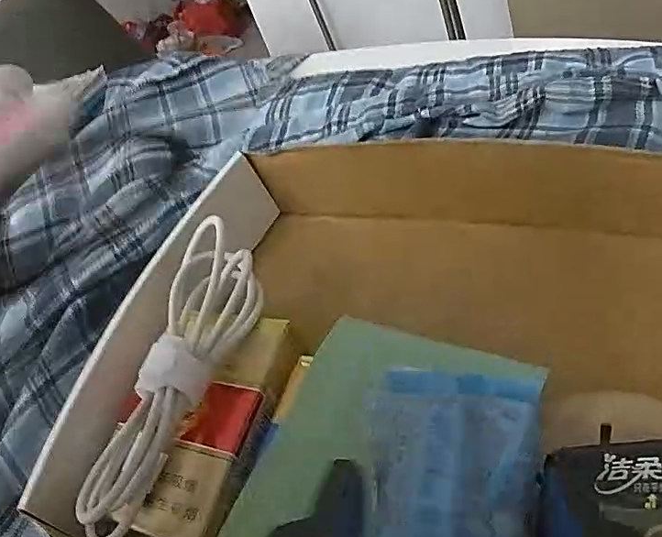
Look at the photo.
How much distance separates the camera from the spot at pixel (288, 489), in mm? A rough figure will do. 151 mm
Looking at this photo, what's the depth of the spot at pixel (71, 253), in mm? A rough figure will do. 317 mm
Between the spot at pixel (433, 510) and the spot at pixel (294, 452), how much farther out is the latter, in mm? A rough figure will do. 59 mm
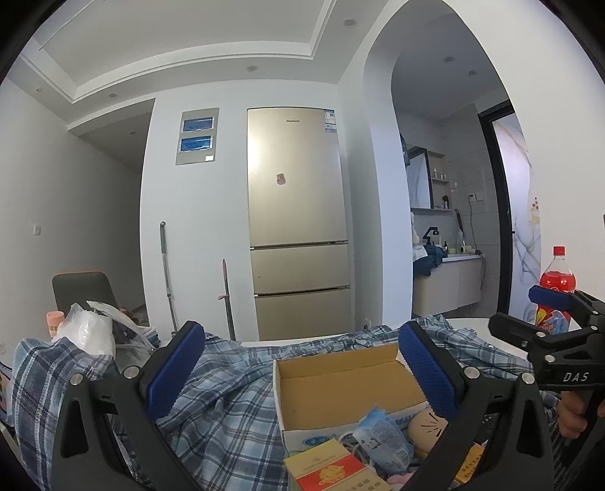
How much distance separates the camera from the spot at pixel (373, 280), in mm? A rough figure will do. 1542 mm
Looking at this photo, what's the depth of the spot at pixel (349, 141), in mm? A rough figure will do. 1693 mm
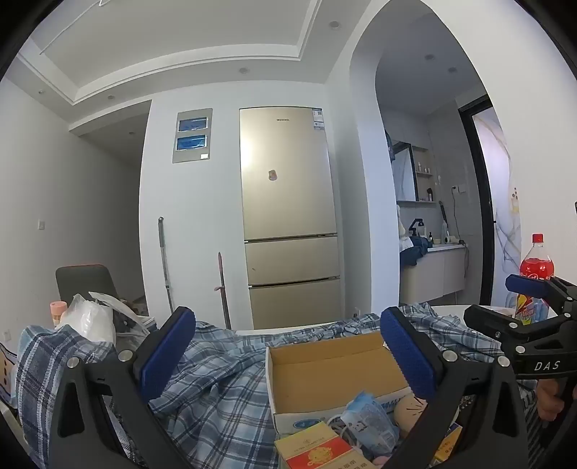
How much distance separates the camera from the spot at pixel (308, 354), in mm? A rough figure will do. 372 mm
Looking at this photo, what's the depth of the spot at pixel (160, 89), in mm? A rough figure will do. 1492 mm
